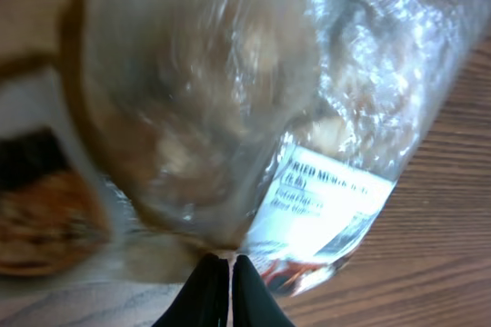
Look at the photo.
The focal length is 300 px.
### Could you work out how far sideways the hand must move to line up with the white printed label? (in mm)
39 millimetres to the right

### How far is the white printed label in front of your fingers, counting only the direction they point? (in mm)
32 millimetres

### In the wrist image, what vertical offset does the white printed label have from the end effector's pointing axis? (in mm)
10 millimetres up

